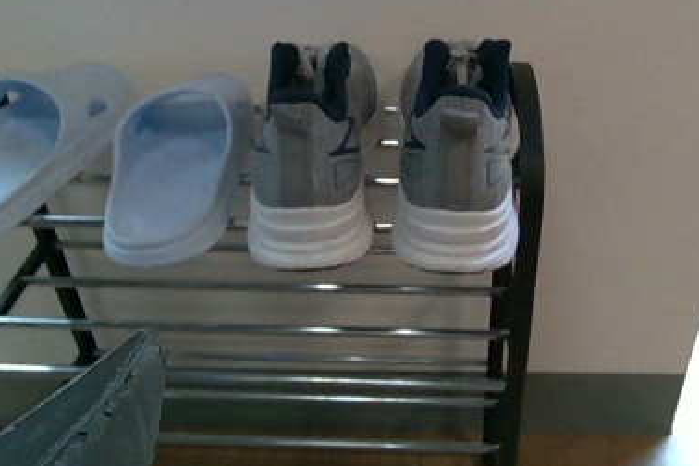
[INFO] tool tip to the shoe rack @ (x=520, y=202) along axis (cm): 31.4
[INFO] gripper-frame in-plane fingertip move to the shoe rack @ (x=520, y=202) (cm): right by 5.8, down by 16.3
